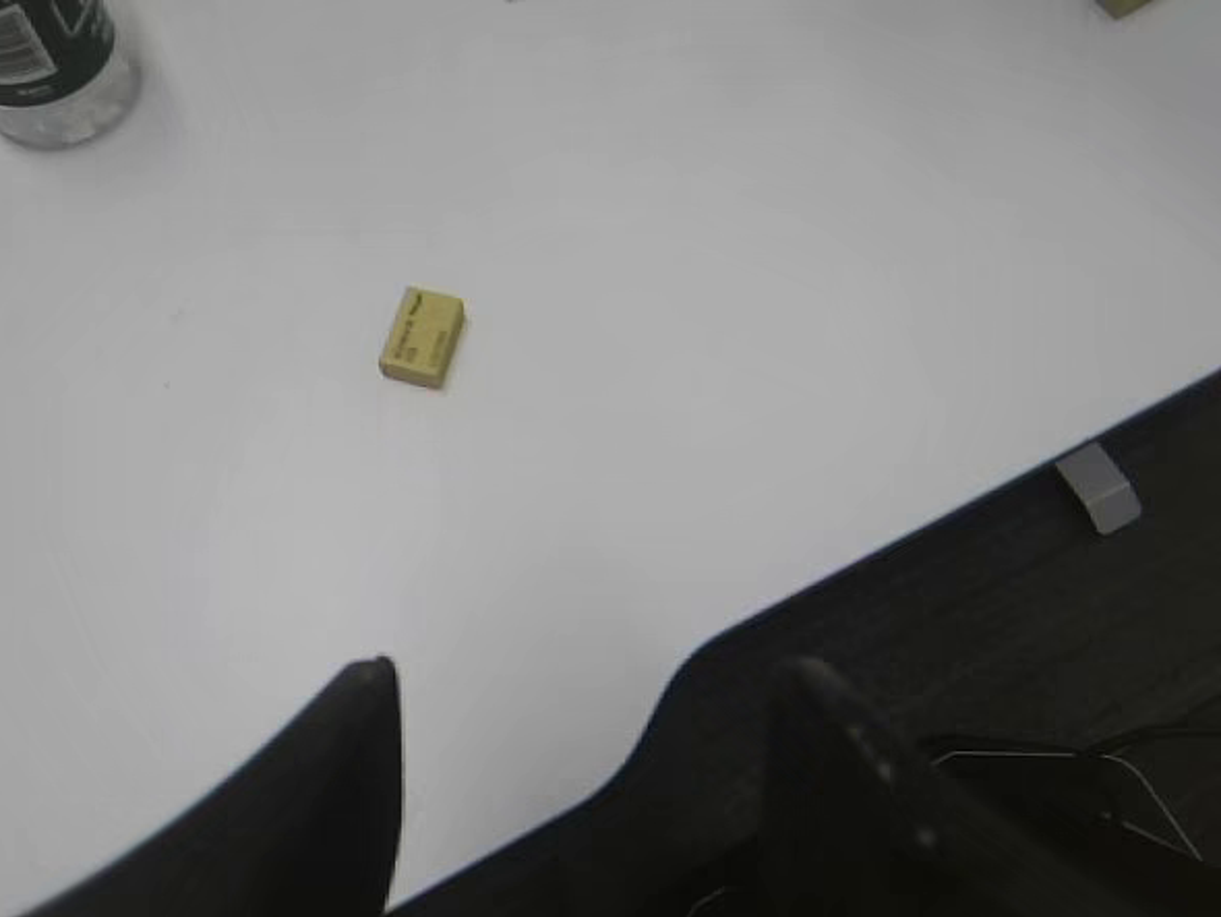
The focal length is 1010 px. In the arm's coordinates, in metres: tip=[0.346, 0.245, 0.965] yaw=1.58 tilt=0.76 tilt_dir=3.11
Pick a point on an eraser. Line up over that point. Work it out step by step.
Eraser: at (421, 336)
Where the gripper would land: (544, 821)
Offset right in the picture ≈ -0.046 m
Offset up in the picture ≈ 0.157 m
Picture right, in the arm's axes = (cos(yaw), sin(yaw)) = (cos(1.58), sin(1.58)) = (-0.009, 1.000)
Picture up, in the arm's axes = (-sin(yaw), cos(yaw)) = (-1.000, -0.009)
Move = offset right × picture right + offset up × picture up = -0.046 × (-0.009, 1.000) + 0.157 × (-1.000, -0.009) = (-0.157, -0.047) m
Goal = tip + move = (0.346, 0.245) + (-0.157, -0.047) = (0.189, 0.198) m
Distance to move = √((-0.157)² + (-0.047)²) = 0.164 m
Lined up to begin with (within 0.02 m)? 0.164 ≥ 0.02, so no
